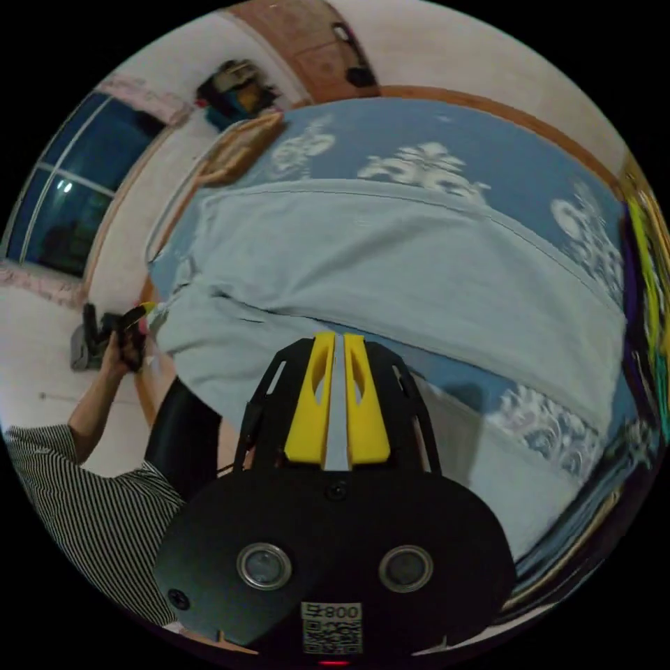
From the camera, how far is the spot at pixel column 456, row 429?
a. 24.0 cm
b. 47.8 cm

a.

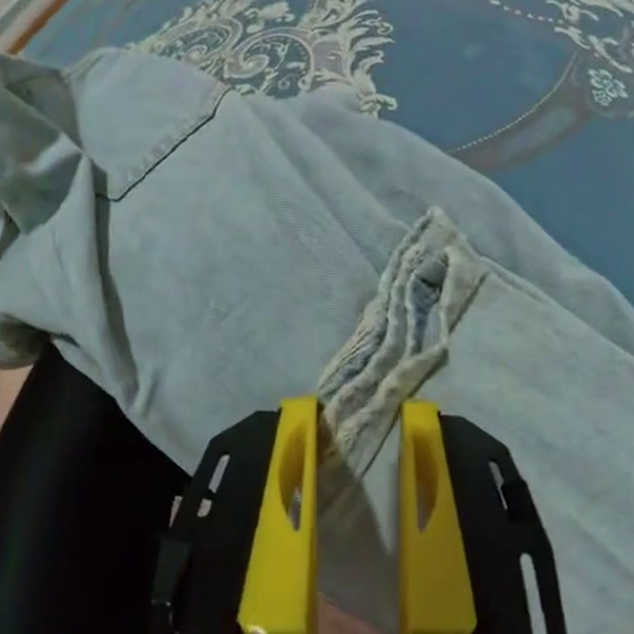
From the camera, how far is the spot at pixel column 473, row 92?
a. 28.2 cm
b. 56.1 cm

a.

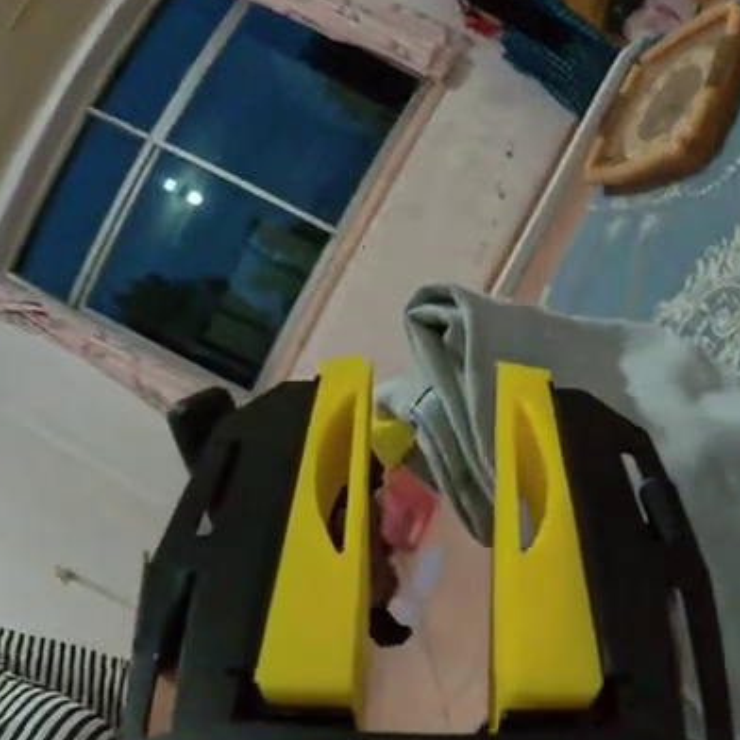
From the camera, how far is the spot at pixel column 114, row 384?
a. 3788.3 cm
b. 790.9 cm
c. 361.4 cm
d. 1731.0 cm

c.

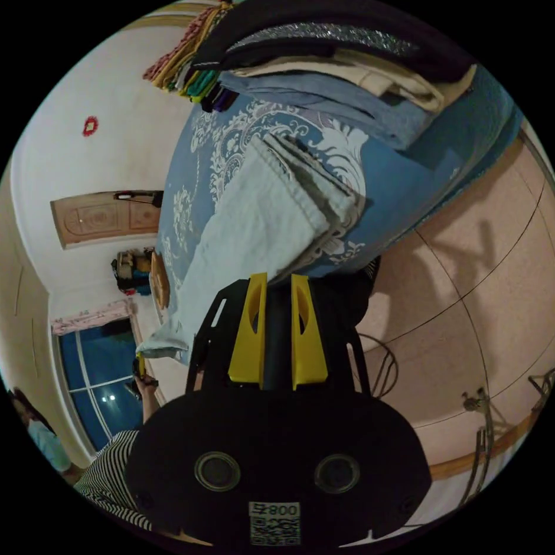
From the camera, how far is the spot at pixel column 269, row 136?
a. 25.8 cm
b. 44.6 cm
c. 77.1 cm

a.

